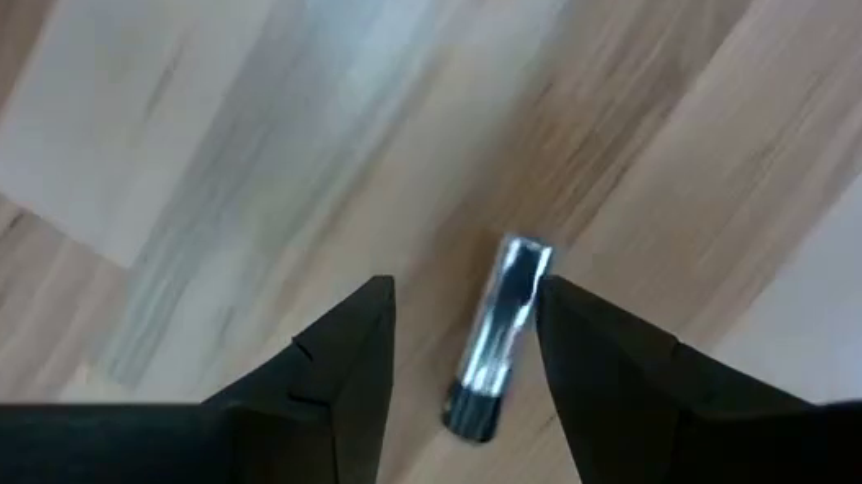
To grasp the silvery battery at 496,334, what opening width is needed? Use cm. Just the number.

1.0

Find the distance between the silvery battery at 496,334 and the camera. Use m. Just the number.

0.123

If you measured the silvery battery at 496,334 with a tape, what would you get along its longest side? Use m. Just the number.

0.051

